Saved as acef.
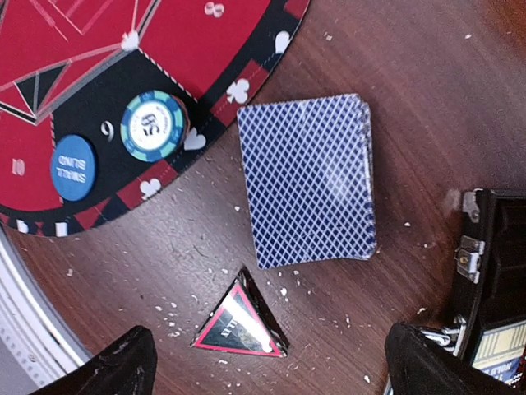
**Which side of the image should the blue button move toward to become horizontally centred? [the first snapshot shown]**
Right.

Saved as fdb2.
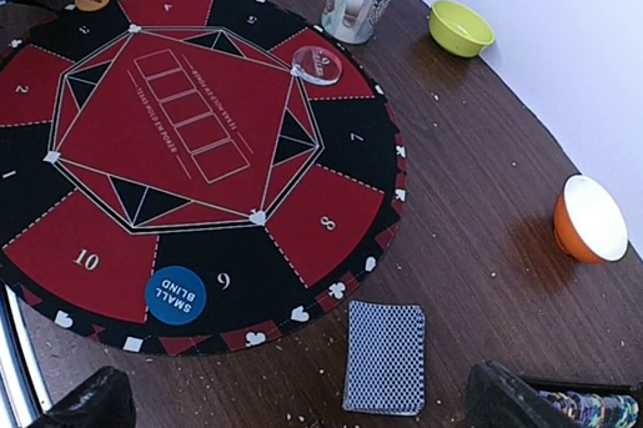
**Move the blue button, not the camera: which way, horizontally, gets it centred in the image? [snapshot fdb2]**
Right.

